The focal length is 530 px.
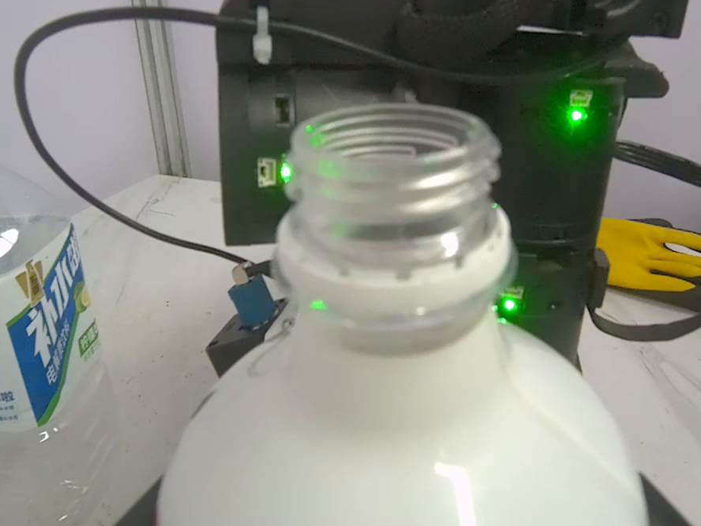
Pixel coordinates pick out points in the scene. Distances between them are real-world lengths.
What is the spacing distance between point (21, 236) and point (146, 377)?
0.576 ft

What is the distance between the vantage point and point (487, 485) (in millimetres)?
66

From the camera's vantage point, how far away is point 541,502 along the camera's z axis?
6.6 cm

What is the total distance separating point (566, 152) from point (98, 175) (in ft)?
2.204

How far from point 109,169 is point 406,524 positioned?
2.406 ft

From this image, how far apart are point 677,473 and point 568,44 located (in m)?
0.268

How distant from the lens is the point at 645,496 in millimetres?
85

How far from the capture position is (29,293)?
0.245 metres

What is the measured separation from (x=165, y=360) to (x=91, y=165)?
0.375 meters

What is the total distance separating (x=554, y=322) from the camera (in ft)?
0.560

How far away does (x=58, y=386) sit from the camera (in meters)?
0.267

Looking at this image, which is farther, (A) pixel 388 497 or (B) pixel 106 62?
(B) pixel 106 62

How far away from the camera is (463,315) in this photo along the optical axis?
6.5 cm

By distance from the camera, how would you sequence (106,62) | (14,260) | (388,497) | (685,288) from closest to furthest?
1. (388,497)
2. (14,260)
3. (685,288)
4. (106,62)

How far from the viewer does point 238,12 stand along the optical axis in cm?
13.1

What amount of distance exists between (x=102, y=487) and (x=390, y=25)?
0.963 feet

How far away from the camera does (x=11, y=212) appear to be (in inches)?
9.64

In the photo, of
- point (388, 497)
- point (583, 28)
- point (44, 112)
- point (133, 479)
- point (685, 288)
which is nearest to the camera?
point (388, 497)

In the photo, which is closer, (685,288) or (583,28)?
(583,28)

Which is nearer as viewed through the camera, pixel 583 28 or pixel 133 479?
pixel 583 28

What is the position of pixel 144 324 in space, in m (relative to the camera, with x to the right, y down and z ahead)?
(-0.161, 0.042, 0.454)

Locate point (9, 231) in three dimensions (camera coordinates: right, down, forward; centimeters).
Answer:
(-14.1, -1.4, 24.1)

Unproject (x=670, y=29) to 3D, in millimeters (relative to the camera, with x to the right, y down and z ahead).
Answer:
(85, -58, 128)
